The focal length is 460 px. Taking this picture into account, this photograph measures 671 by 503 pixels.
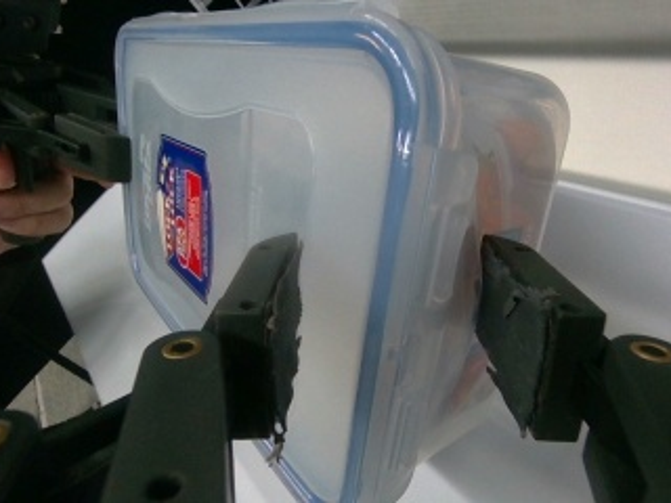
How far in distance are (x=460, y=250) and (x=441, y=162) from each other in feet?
0.08

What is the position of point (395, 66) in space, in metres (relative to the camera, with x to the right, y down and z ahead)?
(0.011, -0.034, 0.082)

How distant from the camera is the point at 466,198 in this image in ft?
0.30

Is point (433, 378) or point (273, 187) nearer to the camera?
point (433, 378)

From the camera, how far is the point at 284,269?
9.1cm

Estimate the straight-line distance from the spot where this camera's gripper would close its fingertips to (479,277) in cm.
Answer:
2.6

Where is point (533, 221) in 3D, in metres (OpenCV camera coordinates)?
(0.066, -0.010, 0.150)

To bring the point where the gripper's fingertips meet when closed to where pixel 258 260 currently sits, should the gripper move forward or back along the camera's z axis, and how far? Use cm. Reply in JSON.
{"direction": "back", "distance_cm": 2.0}

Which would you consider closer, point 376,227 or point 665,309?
point 376,227

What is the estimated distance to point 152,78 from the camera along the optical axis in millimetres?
193

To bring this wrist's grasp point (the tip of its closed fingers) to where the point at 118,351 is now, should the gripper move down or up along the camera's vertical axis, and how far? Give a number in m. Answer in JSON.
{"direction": "down", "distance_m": 0.072}

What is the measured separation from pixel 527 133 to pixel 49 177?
0.890 ft

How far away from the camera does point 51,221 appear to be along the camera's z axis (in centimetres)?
29.5

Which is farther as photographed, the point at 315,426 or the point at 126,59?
the point at 126,59

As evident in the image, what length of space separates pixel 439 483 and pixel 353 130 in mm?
159

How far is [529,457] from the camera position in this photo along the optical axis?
0.579ft

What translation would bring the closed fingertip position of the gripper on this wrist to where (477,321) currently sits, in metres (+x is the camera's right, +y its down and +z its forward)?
(0.026, 0.012, 0.005)

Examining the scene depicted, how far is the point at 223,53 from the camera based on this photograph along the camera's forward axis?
145 mm

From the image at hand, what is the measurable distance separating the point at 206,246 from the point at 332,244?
92 mm

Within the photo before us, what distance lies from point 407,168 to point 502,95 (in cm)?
5.3

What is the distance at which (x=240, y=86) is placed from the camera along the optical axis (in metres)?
0.14

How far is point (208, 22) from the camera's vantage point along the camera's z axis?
156 millimetres

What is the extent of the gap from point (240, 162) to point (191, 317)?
0.282ft

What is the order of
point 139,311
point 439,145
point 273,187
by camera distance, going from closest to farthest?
point 439,145 → point 273,187 → point 139,311

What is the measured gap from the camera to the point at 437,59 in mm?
83

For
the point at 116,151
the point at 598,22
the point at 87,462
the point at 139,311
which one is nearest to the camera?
the point at 87,462

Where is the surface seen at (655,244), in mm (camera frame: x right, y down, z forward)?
(141, -3, 197)
